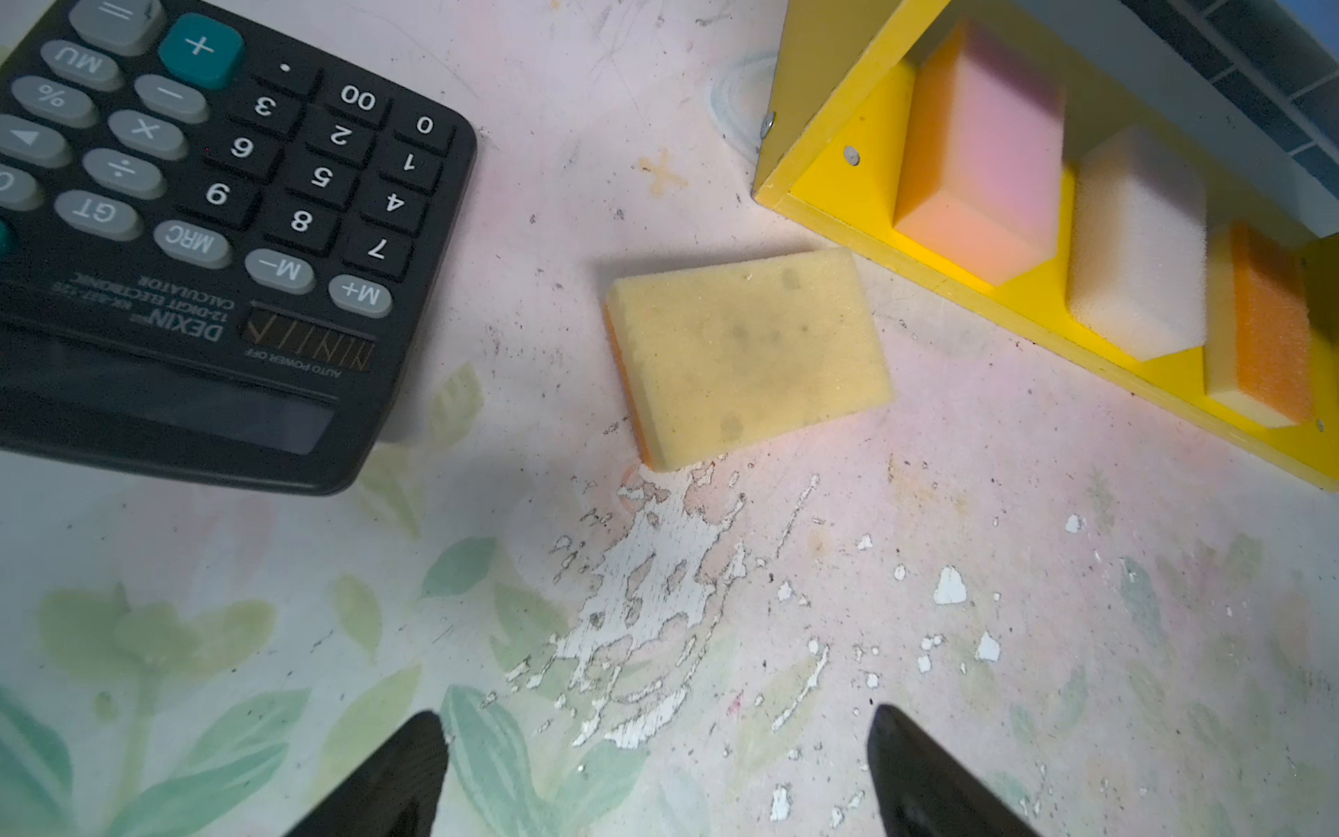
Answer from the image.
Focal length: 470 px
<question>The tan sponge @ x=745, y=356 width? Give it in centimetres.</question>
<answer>roughly 6.8cm</answer>
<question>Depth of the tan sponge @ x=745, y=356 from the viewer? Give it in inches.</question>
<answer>roughly 7.4in</answer>
